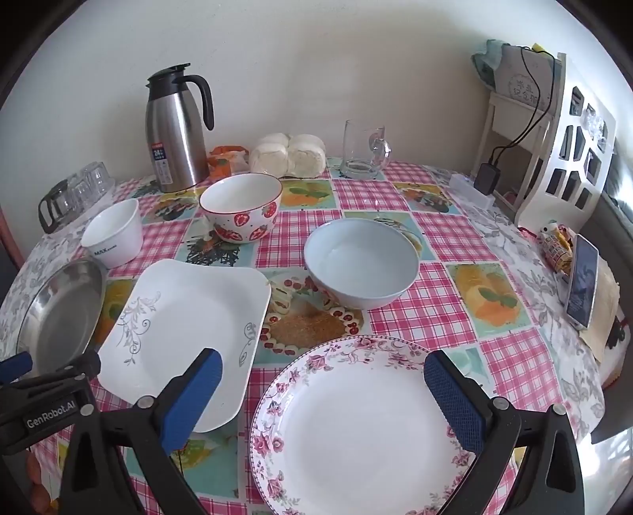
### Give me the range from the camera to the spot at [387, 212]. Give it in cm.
Roughly 38.0 centimeters.

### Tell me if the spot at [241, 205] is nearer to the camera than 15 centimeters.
No.

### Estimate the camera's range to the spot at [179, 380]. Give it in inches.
The spot at [179, 380] sits about 3.0 inches away.

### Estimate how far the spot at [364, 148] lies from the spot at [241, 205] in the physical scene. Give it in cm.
Estimated: 26.5 centimeters.

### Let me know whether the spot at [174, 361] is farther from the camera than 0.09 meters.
Yes.

